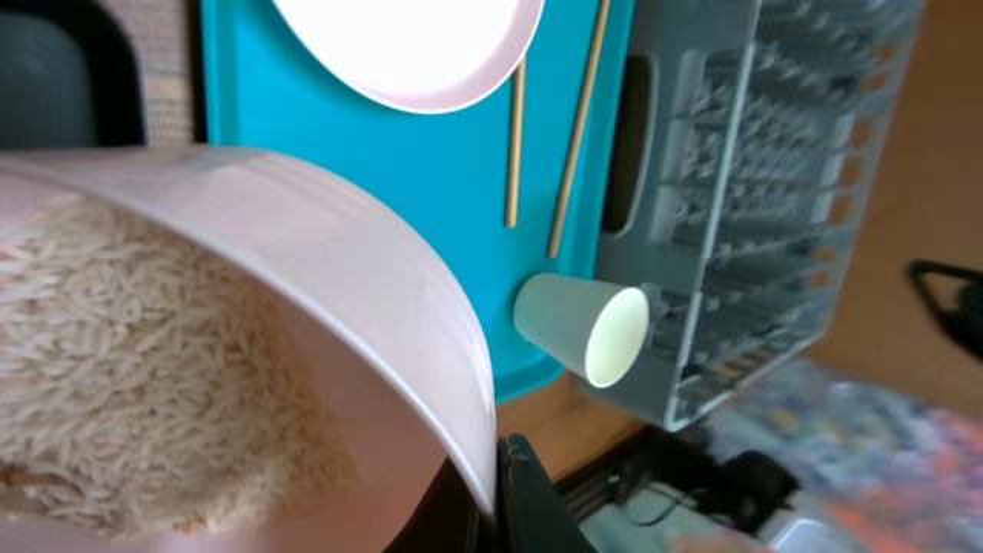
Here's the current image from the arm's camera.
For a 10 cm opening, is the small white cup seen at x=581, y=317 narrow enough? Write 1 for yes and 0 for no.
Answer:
1
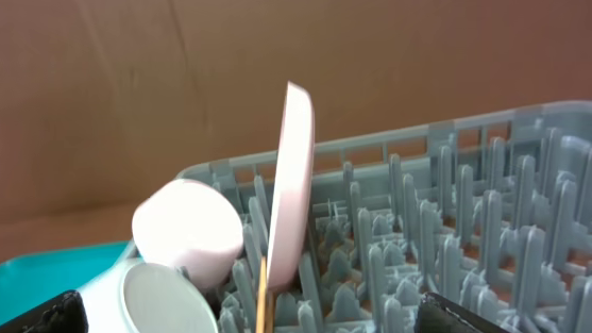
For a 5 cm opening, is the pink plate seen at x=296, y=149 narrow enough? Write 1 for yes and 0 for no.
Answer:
1
